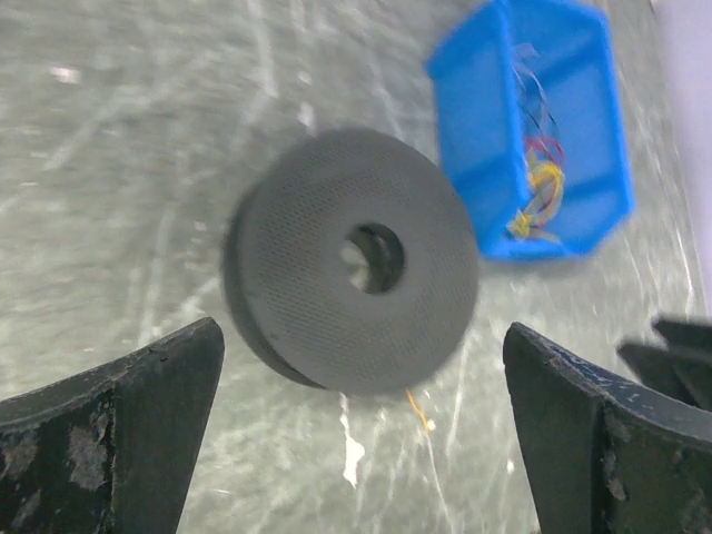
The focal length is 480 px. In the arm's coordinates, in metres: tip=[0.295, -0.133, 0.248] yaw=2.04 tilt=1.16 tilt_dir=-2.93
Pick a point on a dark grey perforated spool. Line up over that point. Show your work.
Dark grey perforated spool: at (367, 342)
Where the gripper would land: (208, 349)
Error right in the picture ≈ 0.096 m
Error up in the picture ≈ 0.005 m
Picture right, in the arm's axes = (cos(yaw), sin(yaw)) = (cos(2.04), sin(2.04)) = (-0.452, 0.892)
Picture up, in the arm's axes = (-sin(yaw), cos(yaw)) = (-0.892, -0.452)
Move = error right × picture right + error up × picture up = 0.096 × (-0.452, 0.892) + 0.005 × (-0.892, -0.452) = (-0.048, 0.083) m
Target = tip + move = (0.295, -0.133) + (-0.048, 0.083) = (0.247, -0.050) m
Length of the move = √((-0.048)² + 0.083²) = 0.096 m
Already lined up (within 0.02 m)? 0.096 ≥ 0.02, so no
